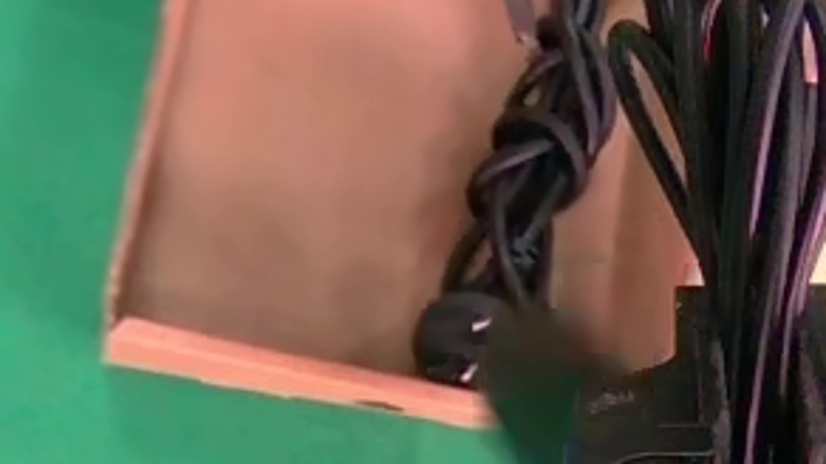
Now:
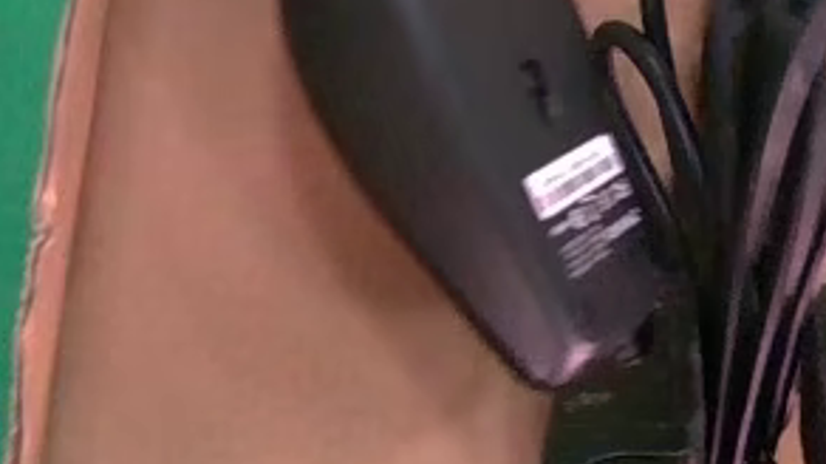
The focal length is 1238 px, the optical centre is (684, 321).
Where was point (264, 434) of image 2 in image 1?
[289, 127]
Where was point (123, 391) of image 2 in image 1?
[216, 90]
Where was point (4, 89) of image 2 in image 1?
out of view
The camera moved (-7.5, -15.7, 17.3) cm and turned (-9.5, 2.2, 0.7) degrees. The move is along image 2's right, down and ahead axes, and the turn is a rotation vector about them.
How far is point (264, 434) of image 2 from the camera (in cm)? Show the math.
Match in image 1: (289, 127)
Lens distortion: small
With the camera's turn undone = (289, 127) rotated by (9.5, -2.2, -0.7) degrees = (215, -90)
Disparity in y = -90 - 434 = -524 px
Pixels from centre = -90 - 321 = -411 px
Depth = (focal length * move down - pixels from centre * move ahead) / disparity = (1238 * (-15.7) - (-411) * 17.3) / (-524) = (-19436.6 - (-7110.3)) / (-524) = -12326.3 / (-524) = 23.5 cm
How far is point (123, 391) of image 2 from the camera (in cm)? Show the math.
Match in image 1: (216, 90)
Lens distortion: small
With the camera's turn undone = (216, 90) rotated by (9.5, -2.2, -0.7) degrees = (133, -130)
Disparity in y = -130 - 391 = -521 px
Pixels from centre = -130 - 321 = -451 px
Depth = (focal length * move down - pixels from centre * move ahead) / disparity = (1238 * (-15.7) - (-451) * 17.3) / (-521) = (-19436.6 - (-7802.3)) / (-521) = -11634.3 / (-521) = 22.3 cm
